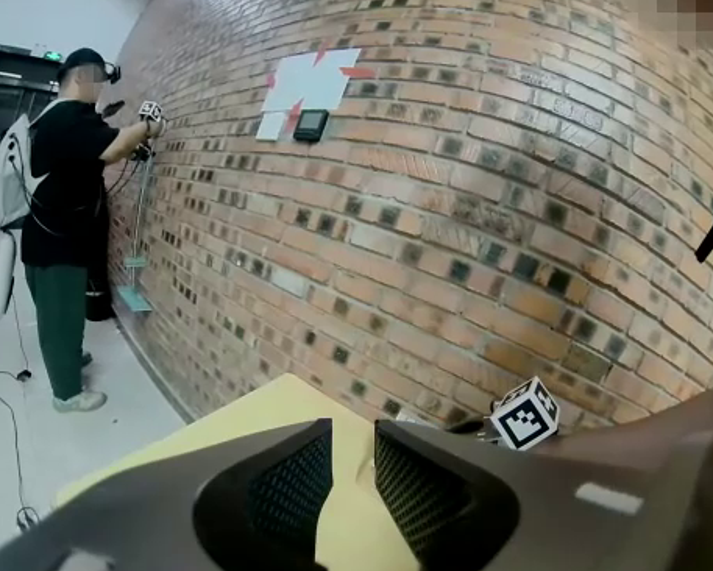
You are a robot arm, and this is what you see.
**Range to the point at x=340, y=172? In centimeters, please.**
56.3 centimeters.

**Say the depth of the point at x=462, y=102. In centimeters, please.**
43.9 centimeters.

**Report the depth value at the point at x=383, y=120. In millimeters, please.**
513 millimeters.

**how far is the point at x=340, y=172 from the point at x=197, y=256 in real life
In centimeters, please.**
65.8 centimeters.

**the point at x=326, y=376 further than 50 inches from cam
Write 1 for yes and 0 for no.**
0

